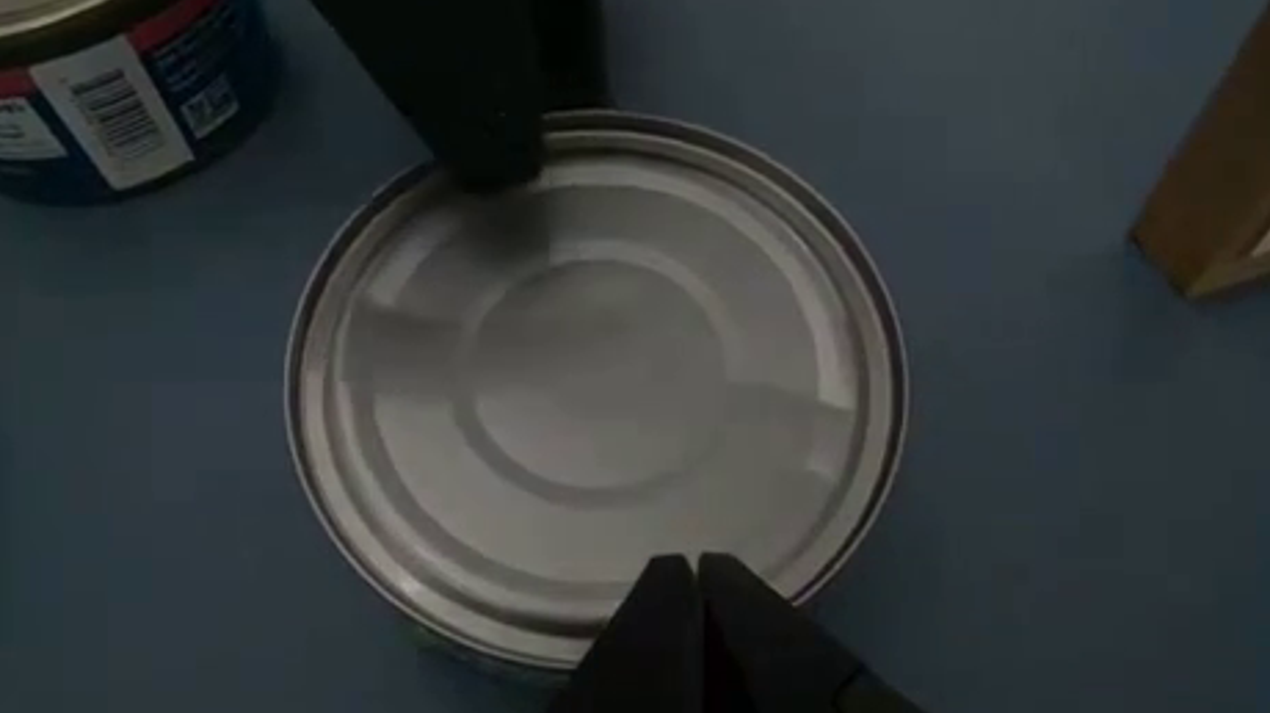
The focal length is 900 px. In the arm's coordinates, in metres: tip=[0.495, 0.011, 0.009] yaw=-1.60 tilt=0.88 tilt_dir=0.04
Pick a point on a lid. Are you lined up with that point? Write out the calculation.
Lid: at (597, 377)
Spot straight below the gripper: (687, 683)
Offset right in the image ≈ -0.012 m
Offset up in the image ≈ 0.037 m
Image right, in the arm's axes = (cos(yaw), sin(yaw)) = (cos(-1.60), sin(-1.60)) = (-0.029, -1.000)
Image up, in the arm's axes = (-sin(yaw), cos(yaw)) = (1.000, -0.029)
Move = offset right × image right + offset up × image up = -0.012 × (-0.029, -1.000) + 0.037 × (1.000, -0.029) = (0.037, 0.011) m
Target = tip + move = (0.495, 0.011) + (0.037, 0.011) = (0.532, 0.022) m
Distance to move = √(0.037² + 0.011²) = 0.039 m
Lined up (within 0.02 m)? 0.039 ≥ 0.02, so no
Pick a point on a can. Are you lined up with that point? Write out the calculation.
Can: at (81, 51)
Spot straight below the gripper: (687, 683)
Offset right in the image ≈ -0.117 m
Offset up in the image ≈ 0.120 m
Image right, in the arm's axes = (cos(yaw), sin(yaw)) = (cos(-1.60), sin(-1.60)) = (-0.029, -1.000)
Image up, in the arm's axes = (-sin(yaw), cos(yaw)) = (1.000, -0.029)
Move = offset right × image right + offset up × image up = -0.117 × (-0.029, -1.000) + 0.120 × (1.000, -0.029) = (0.123, 0.114) m
Target = tip + move = (0.495, 0.011) + (0.123, 0.114) = (0.618, 0.125) m
Distance to move = √(0.123² + 0.114²) = 0.168 m
Lined up (within 0.02 m)? 0.168 ≥ 0.02, so no
